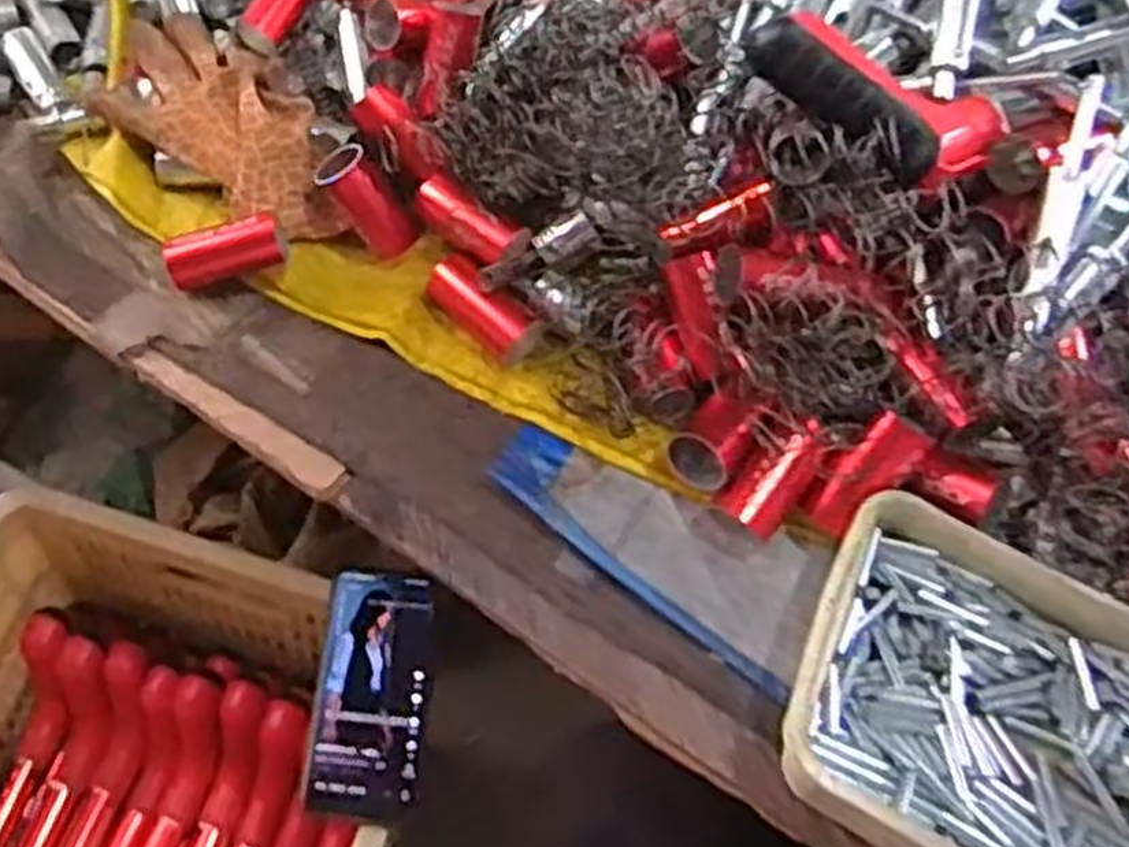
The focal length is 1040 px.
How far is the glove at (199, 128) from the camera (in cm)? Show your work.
Opposite edges: (125, 66), (341, 227)
True size across the view ≈ 15.8 cm
Apparent size = √((341 − 125)² + (227 − 66)²) = 269 px
Distance = focal length × true size ÷ apparent size = 1040 × 15.8 ÷ 269 = 61.1 cm
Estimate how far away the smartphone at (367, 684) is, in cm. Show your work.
Opposite edges: (394, 573), (353, 820)
True size across the view ≈ 16.8 cm
Apparent size = √((394 − 353)² + (820 − 573)²) = 250 px
Distance = focal length × true size ÷ apparent size = 1040 × 16.8 ÷ 250 = 69.9 cm
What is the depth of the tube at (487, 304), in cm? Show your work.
Opposite edges: (432, 266), (533, 351)
True size across the view ≈ 7.0 cm
Apparent size = √((533 − 432)² + (351 − 266)²) = 132 px
Distance = focal length × true size ÷ apparent size = 1040 × 7.0 ÷ 132 = 55.2 cm
